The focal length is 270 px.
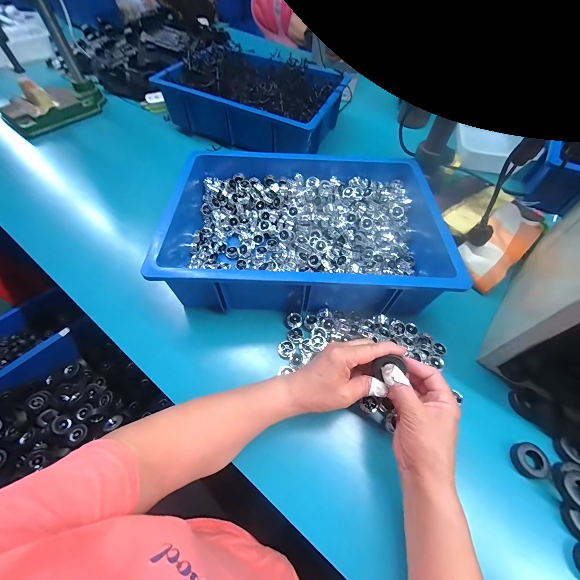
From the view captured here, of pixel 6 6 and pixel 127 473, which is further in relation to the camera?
pixel 6 6

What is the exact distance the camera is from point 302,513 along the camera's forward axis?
1.052 ft

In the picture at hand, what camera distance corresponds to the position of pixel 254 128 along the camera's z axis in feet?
2.220

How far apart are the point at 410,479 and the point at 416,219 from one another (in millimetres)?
430

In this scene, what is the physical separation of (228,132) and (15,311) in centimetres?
109.0

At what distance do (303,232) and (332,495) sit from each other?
0.407 m

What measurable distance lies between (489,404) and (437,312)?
0.544ft

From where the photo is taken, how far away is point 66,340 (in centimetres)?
60.8

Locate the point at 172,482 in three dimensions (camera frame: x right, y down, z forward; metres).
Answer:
(-0.129, 0.211, 0.293)

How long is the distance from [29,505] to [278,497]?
239mm

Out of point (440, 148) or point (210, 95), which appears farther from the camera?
point (210, 95)

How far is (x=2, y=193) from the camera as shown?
541mm

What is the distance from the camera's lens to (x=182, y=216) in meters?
0.539

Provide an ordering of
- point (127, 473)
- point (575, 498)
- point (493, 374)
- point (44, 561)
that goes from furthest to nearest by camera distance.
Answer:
point (493, 374) > point (575, 498) > point (127, 473) > point (44, 561)

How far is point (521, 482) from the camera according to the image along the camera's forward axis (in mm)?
347

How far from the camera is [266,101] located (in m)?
0.653

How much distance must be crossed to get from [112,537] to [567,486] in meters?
0.466

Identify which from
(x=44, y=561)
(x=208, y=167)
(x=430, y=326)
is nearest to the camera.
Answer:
(x=44, y=561)

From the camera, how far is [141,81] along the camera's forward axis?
2.849 feet

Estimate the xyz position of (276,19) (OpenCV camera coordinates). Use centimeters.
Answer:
(-9.1, -177.7, 174.7)

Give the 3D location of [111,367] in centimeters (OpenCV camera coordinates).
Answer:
(-41.7, 18.2, 62.3)

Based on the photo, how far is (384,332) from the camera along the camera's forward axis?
42.2 centimetres
